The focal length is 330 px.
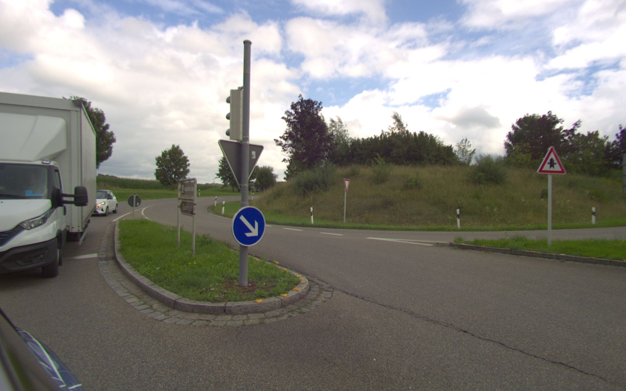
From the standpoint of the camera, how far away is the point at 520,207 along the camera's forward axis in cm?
2323

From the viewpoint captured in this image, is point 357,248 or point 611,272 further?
point 357,248

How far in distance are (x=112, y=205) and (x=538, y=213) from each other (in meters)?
28.2

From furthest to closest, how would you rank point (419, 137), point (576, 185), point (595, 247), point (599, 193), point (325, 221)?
point (419, 137)
point (576, 185)
point (599, 193)
point (325, 221)
point (595, 247)

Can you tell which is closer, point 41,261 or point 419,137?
point 41,261

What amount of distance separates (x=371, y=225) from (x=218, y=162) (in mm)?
57772

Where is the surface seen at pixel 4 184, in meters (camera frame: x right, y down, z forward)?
(-6.55, -0.22, 6.96)

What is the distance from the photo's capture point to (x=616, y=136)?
4149 cm

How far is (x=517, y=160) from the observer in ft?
135

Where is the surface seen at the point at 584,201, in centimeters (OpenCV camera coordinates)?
(2104, 46, 2582)

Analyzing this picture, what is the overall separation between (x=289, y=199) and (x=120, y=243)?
776 inches

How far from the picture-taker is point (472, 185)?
25.4 meters

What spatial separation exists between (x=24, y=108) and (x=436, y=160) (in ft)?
114

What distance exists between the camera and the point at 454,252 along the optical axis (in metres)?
9.25

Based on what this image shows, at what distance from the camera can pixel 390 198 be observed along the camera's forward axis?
23496 millimetres

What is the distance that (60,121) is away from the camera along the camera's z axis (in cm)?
759

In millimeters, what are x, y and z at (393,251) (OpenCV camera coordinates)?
(2301, 1555, 9509)

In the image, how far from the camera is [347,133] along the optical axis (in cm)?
4136

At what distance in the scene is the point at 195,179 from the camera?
7.25m

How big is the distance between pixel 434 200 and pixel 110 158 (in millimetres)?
39757

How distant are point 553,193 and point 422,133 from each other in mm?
13608

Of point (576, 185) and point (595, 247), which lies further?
point (576, 185)

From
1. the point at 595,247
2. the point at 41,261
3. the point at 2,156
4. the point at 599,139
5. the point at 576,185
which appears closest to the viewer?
the point at 41,261
